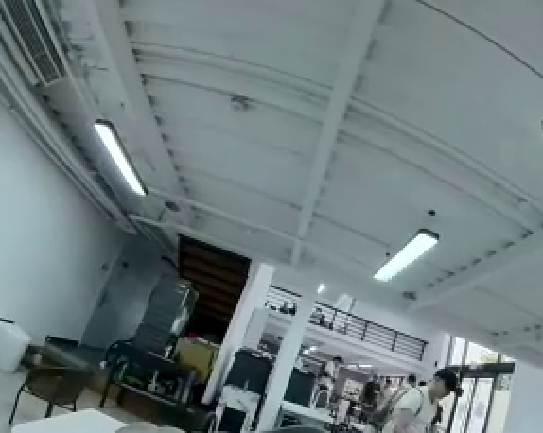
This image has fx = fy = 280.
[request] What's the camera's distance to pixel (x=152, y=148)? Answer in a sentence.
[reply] Its depth is about 10.2 feet.
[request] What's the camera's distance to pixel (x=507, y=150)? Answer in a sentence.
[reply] Its depth is about 5.1 feet.
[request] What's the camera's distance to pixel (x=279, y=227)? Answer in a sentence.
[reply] Its depth is about 13.0 feet.
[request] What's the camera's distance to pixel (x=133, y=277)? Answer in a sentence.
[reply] Its depth is about 17.0 feet.
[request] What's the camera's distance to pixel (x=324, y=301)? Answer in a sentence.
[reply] Its depth is about 16.4 feet.
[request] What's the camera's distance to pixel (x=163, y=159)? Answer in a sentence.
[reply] Its depth is about 11.1 feet.
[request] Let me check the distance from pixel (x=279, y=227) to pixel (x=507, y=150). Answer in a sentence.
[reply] My estimate is 9.4 feet.
